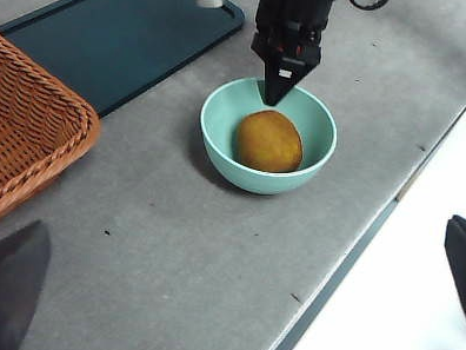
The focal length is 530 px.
How wide is the brownish-orange fruit from the gripper's point of view, in millimeters? No need to be exact. Answer: 58 mm.
Identify the one closer to the camera: the brownish-orange fruit or the flat dark teal rectangular plate. Answer: The brownish-orange fruit.
Between the brownish-orange fruit near column 267, row 139 and the flat dark teal rectangular plate near column 122, row 26, what's the distance, in millimeters? No need to be exact. Answer: 240 mm.
please estimate depth for the desk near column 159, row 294
In millimeters, please. No need to be exact. Answer: 403 mm.
